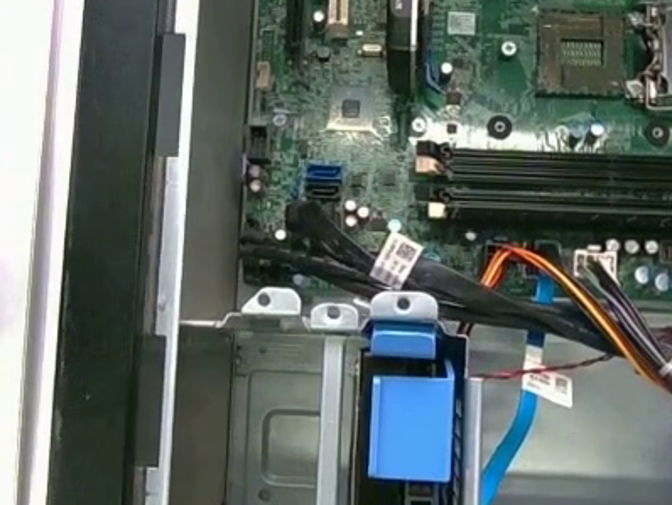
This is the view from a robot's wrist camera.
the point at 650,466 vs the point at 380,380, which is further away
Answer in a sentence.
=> In terms of distance to the camera, between the point at 650,466 and the point at 380,380 the larger belongs to the point at 650,466.
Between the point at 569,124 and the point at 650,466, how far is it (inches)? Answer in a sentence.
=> The point at 569,124 lies at a distance from the point at 650,466 of about 6.7 in.
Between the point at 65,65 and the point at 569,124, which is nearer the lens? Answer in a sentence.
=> The nearer to the camera, of the point at 569,124 and the point at 65,65, is the point at 569,124.
